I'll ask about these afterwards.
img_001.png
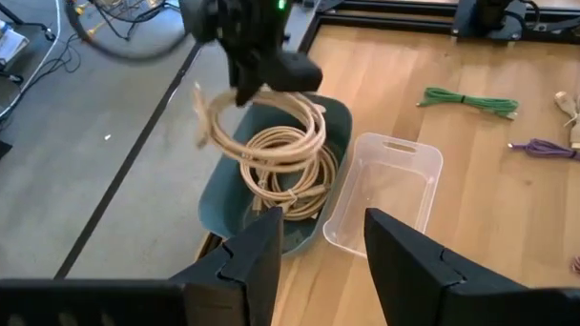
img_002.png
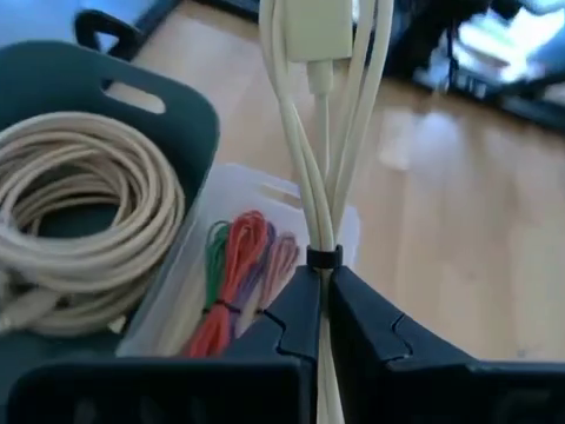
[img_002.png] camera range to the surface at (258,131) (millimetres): 478
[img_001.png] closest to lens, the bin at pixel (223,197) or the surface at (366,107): bin at pixel (223,197)
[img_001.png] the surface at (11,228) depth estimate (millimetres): 1904
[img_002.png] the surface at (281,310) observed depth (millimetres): 76
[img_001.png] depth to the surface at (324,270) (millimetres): 513
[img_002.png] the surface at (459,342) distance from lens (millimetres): 385
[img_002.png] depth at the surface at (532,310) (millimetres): 426
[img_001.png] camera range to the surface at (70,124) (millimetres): 2220
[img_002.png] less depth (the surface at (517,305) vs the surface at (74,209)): surface at (74,209)
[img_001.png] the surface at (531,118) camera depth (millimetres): 542
